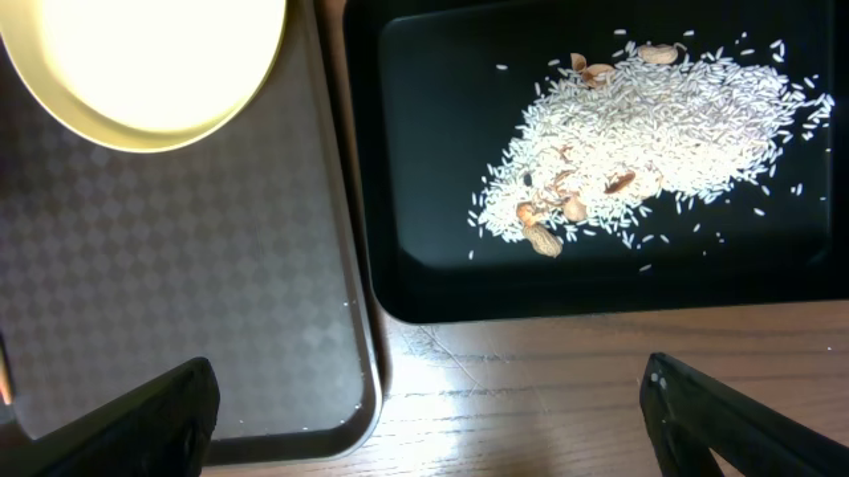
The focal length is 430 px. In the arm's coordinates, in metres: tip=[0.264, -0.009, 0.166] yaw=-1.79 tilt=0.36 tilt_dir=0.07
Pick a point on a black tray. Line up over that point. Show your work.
Black tray: at (425, 286)
Going straight down, the gripper lands at: (451, 267)
Gap right in the picture ≈ -0.017 m
Gap up in the picture ≈ -0.013 m
Picture right, in the arm's axes = (cos(yaw), sin(yaw)) = (cos(-1.79), sin(-1.79)) = (-0.217, -0.976)
Picture up, in the arm's axes = (-sin(yaw), cos(yaw)) = (0.976, -0.217)
Move = gap right × picture right + gap up × picture up = -0.017 × (-0.217, -0.976) + (-0.013) × (0.976, -0.217) = (-0.009, 0.019) m
New position = tip + move = (0.264, -0.009) + (-0.009, 0.019) = (0.255, 0.010) m
Distance to move = √((-0.009)² + 0.019²) = 0.021 m
Lined up before moving (within 0.02 m)? 0.021 ≥ 0.02, so no
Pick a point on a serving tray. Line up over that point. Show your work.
Serving tray: at (174, 265)
Going straight down, the gripper lands at: (451, 267)
Gap right in the picture ≈ -0.189 m
Gap up in the picture ≈ -0.004 m
Picture right, in the arm's axes = (cos(yaw), sin(yaw)) = (cos(-1.79), sin(-1.79)) = (-0.217, -0.976)
Picture up, in the arm's axes = (-sin(yaw), cos(yaw)) = (0.976, -0.217)
Move = gap right × picture right + gap up × picture up = -0.189 × (-0.217, -0.976) + (-0.004) × (0.976, -0.217) = (0.037, 0.185) m
New position = tip + move = (0.264, -0.009) + (0.037, 0.185) = (0.301, 0.176) m
Distance to move = √(0.037² + 0.185²) = 0.189 m
Lined up before moving (within 0.02 m)? 0.189 ≥ 0.02, so no
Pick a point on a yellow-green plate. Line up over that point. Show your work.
Yellow-green plate: at (133, 60)
Going straight down, the gripper lands at: (451, 267)
Gap right in the picture ≈ -0.206 m
Gap up in the picture ≈ 0.130 m
Picture right, in the arm's axes = (cos(yaw), sin(yaw)) = (cos(-1.79), sin(-1.79)) = (-0.217, -0.976)
Picture up, in the arm's axes = (-sin(yaw), cos(yaw)) = (0.976, -0.217)
Move = gap right × picture right + gap up × picture up = -0.206 × (-0.217, -0.976) + 0.130 × (0.976, -0.217) = (0.172, 0.173) m
New position = tip + move = (0.264, -0.009) + (0.172, 0.173) = (0.436, 0.164) m
Distance to move = √(0.172² + 0.173²) = 0.244 m
Lined up before moving (within 0.02 m)? 0.244 ≥ 0.02, so no
